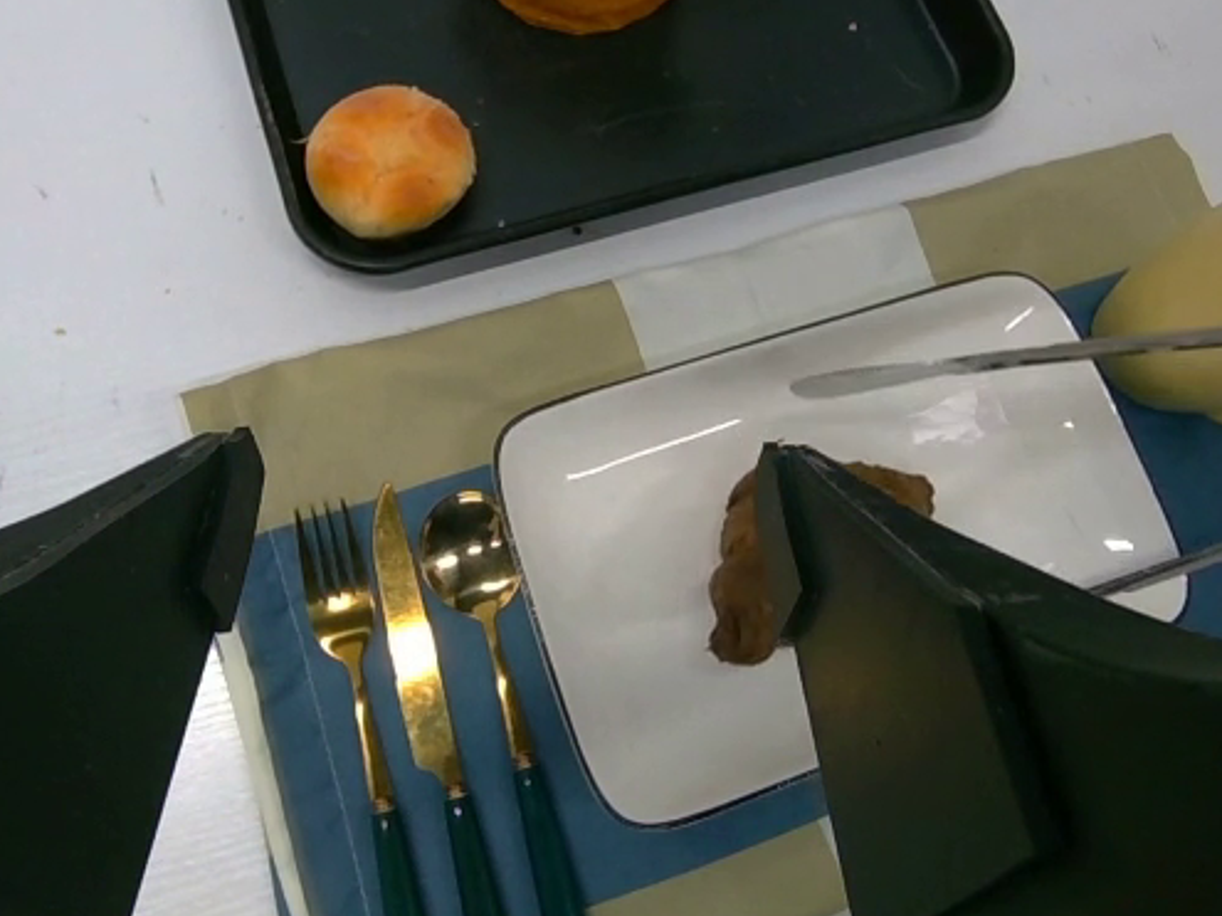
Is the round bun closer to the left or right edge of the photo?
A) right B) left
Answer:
B
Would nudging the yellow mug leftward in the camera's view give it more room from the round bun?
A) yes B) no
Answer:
B
